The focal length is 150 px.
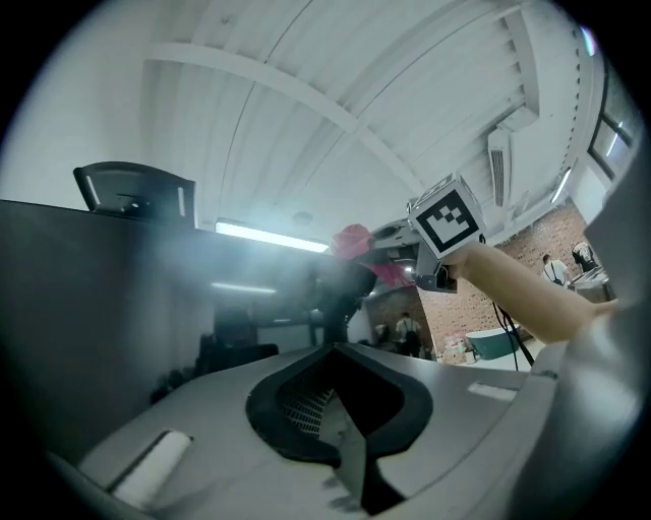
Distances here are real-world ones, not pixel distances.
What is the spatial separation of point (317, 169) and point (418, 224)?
1.406 metres

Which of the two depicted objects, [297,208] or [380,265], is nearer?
[380,265]

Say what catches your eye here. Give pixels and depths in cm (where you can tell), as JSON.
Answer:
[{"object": "cloth", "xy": [355, 244], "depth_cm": 22.5}, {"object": "screen", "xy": [91, 305]}]

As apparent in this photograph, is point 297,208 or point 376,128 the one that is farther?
point 297,208

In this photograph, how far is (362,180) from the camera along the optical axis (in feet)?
4.757

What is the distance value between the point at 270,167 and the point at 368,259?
1379mm

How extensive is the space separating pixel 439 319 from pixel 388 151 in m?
4.142

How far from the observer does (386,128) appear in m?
0.970

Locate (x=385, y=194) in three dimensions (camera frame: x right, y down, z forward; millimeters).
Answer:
(673, -788, 1652)

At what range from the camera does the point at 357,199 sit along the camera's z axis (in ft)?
5.542

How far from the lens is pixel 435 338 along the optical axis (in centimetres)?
326.4

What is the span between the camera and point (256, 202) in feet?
4.920

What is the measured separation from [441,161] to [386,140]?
0.758 metres

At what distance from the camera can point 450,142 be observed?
1042 mm

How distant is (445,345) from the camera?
3.014 meters

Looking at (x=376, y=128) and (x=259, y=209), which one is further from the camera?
(x=259, y=209)

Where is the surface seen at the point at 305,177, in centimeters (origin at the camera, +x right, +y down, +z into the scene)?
(-20.4, -79.9, 133.5)

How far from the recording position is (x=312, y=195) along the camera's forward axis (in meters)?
1.554
